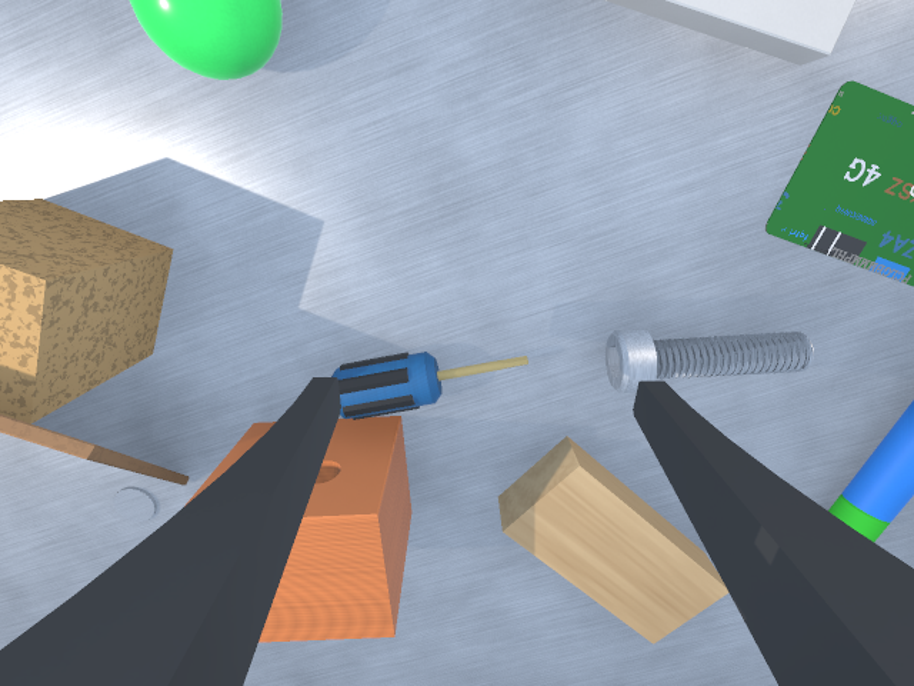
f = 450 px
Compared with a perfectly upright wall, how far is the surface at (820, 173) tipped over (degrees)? 90°
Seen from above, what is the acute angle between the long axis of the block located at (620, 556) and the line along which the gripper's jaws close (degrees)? 41°
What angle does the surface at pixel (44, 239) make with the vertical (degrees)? 0°
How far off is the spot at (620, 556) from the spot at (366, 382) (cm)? 13.4 centimeters
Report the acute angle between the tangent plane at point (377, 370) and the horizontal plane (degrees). 67°
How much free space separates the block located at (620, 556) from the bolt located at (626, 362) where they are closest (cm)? 3.2 centimeters
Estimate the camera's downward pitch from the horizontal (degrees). 70°
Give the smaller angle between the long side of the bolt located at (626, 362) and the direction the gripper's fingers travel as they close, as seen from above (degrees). 4°
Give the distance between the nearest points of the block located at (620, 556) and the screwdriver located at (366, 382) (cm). 4.5 centimeters
